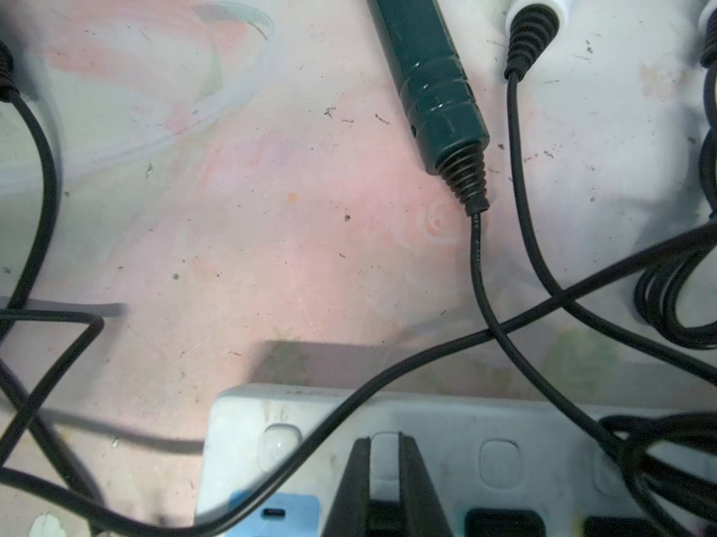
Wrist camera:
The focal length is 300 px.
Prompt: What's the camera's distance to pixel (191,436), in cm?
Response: The camera is 14.8 cm from pixel (191,436).

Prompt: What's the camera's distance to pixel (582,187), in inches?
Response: 6.2 in or so.

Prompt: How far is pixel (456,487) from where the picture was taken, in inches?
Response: 4.2 in from the camera.

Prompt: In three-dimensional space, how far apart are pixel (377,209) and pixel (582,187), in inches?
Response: Roughly 4.4 in in a straight line.

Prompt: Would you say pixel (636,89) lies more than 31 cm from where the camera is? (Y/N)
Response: N.

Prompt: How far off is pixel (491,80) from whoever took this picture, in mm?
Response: It's 175 mm away.

